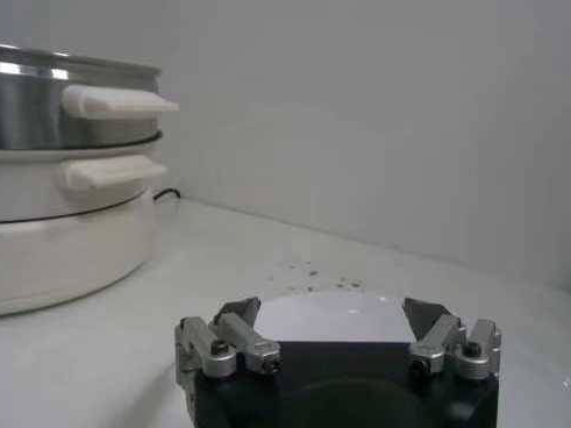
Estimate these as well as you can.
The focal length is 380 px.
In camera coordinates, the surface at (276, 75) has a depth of 598 millimeters.
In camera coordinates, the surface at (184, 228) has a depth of 589 millimeters.
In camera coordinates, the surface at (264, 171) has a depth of 649 millimeters.
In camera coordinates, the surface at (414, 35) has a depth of 506 millimeters.
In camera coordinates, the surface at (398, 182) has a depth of 567 millimeters.
